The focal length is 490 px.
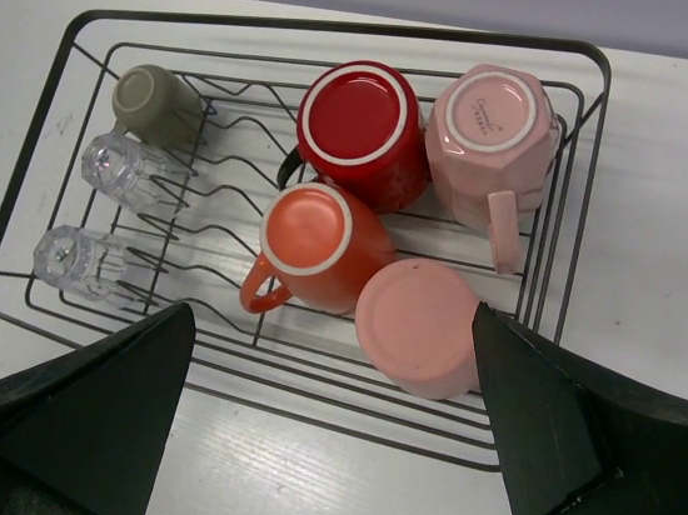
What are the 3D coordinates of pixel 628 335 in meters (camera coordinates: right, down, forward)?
(0.205, 0.056, 0.350)

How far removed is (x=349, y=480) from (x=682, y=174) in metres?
0.342

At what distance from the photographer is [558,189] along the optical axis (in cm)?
38.2

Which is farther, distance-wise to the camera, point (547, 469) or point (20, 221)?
point (20, 221)

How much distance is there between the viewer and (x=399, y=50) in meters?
0.439

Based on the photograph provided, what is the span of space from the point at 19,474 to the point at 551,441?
8.9cm

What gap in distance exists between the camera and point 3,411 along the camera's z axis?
7.1 cm

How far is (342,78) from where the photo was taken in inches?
12.80

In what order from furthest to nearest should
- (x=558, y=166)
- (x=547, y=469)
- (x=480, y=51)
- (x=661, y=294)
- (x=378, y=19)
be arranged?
(x=378, y=19)
(x=480, y=51)
(x=558, y=166)
(x=661, y=294)
(x=547, y=469)

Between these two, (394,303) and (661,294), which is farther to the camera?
(661,294)

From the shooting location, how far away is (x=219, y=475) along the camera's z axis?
40.7cm

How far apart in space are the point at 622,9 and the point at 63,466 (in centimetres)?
42.8

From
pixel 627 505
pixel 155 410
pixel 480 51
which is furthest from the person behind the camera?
pixel 480 51

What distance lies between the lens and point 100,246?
0.386 m

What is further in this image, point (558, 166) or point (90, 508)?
point (558, 166)

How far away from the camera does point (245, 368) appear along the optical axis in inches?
16.51

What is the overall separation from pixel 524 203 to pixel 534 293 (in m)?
0.095

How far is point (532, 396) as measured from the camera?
0.100 meters

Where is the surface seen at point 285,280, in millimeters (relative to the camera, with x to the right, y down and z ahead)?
(-35, 14, 302)

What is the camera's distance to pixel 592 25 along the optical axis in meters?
0.380

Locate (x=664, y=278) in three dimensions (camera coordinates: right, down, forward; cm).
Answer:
(23.3, 1.5, 35.1)

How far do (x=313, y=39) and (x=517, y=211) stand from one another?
11.14 inches

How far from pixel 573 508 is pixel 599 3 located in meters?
0.386
